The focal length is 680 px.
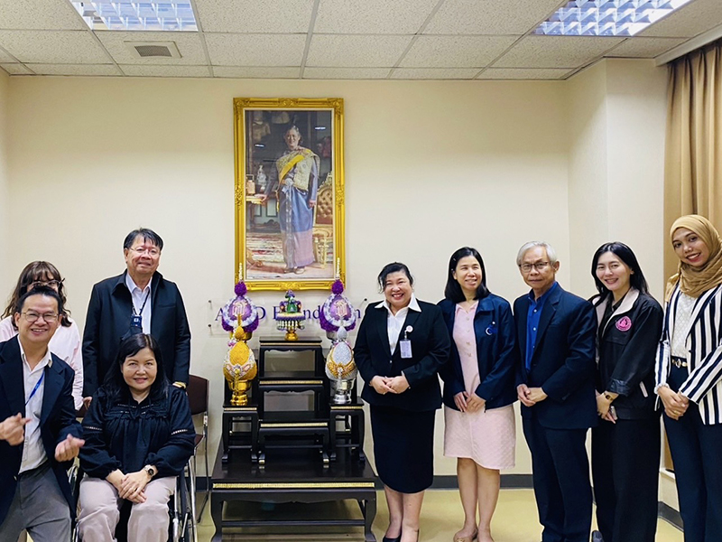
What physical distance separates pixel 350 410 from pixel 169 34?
2.34 m

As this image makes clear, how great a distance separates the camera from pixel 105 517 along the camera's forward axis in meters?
2.79

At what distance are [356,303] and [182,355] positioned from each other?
1.58 meters

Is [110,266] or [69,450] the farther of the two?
[110,266]

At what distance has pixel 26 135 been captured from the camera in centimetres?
448

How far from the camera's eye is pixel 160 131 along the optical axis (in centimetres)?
457

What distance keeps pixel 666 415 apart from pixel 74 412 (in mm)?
2510

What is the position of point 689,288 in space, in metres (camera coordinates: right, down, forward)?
(1.40, 0.07, 2.89)

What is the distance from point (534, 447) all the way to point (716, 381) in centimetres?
97

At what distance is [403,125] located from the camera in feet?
15.4

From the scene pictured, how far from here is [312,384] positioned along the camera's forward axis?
13.4 ft

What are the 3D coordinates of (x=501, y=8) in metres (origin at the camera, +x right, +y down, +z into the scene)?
(0.70, -1.32, 3.41)

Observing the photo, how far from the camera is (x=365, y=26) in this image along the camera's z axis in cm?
364

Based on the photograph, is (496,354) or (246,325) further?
(246,325)

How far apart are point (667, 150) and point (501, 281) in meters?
1.34

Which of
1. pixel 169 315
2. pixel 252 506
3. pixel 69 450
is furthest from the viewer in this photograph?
pixel 252 506

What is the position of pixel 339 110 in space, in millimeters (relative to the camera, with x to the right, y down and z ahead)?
(-144, -1090, 4621)

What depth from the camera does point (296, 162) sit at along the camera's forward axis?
15.1ft

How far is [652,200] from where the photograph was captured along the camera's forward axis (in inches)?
166

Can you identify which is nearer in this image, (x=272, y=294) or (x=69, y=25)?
(x=69, y=25)

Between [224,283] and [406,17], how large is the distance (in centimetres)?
212

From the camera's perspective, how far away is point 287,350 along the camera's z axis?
424 cm

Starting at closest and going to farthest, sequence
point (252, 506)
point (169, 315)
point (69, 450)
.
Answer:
point (69, 450) < point (169, 315) < point (252, 506)
